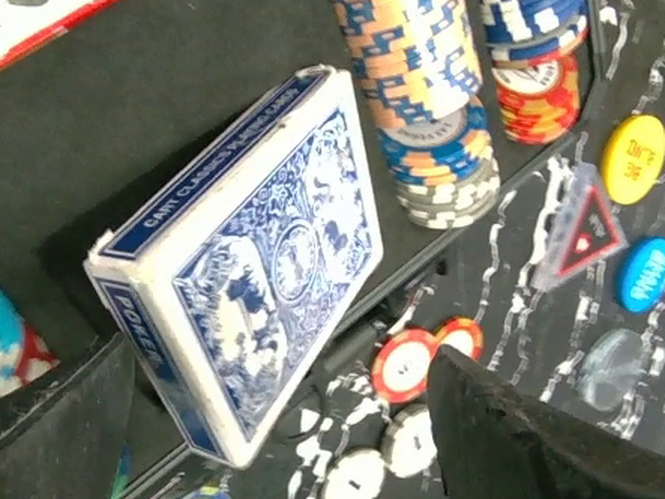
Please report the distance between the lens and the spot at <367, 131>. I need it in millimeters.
202 mm.
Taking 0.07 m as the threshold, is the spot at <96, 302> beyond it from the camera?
Yes.
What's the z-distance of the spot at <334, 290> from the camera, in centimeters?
18.4 cm.
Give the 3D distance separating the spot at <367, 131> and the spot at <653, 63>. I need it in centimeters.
24.4 cm.
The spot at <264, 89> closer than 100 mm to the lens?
No.
